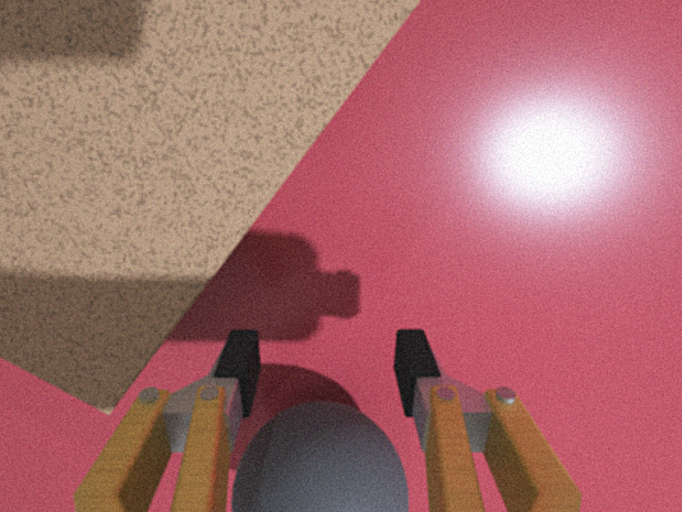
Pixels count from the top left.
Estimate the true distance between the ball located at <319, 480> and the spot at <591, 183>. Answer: 13.8 centimetres
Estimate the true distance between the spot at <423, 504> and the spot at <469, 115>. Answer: 18.7 centimetres
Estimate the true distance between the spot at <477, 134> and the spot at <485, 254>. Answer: 4.5 centimetres
